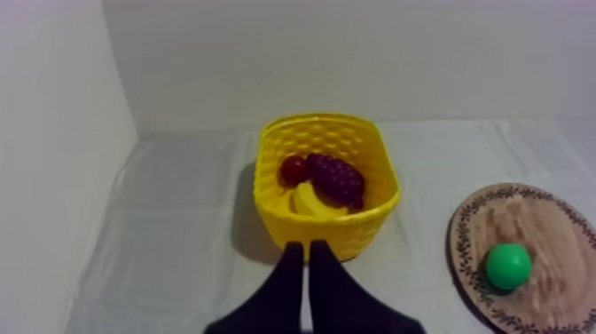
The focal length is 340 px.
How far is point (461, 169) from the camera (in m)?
0.62
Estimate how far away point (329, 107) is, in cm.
73.4
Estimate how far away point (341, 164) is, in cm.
57.2
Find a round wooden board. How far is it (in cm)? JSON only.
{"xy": [510, 212], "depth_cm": 52.4}
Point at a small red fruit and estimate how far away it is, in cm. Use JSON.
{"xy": [294, 171], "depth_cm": 57.9}
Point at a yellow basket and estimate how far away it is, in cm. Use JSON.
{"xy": [336, 135], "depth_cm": 59.5}
